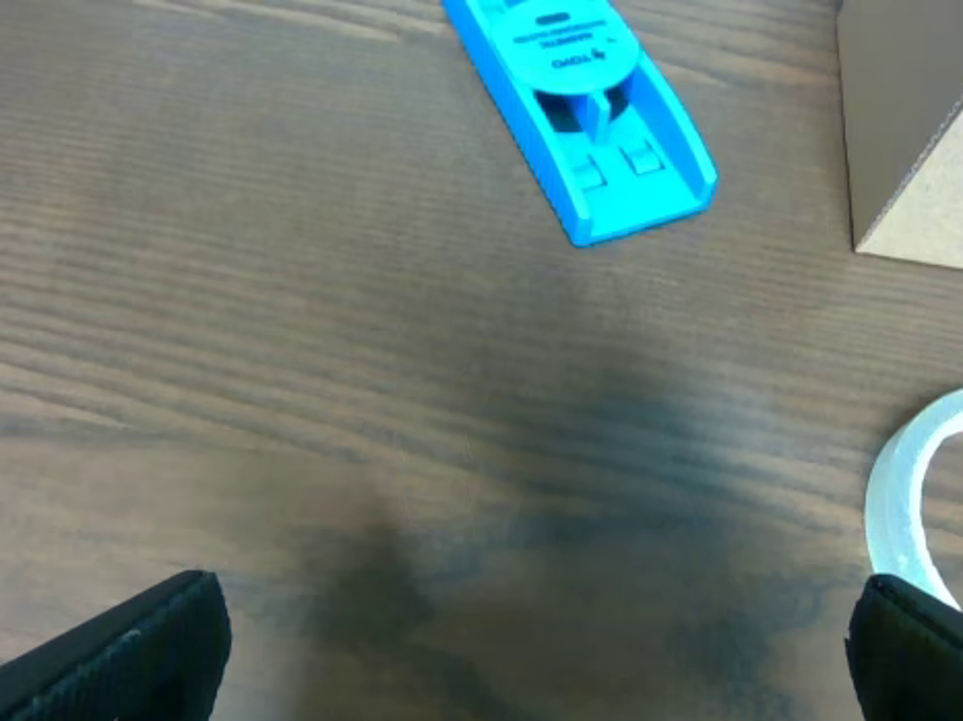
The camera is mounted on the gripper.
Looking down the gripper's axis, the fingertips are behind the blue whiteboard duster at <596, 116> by 0.177 meters.
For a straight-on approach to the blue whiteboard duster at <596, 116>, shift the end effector 0.022 meters right and 0.050 meters up.
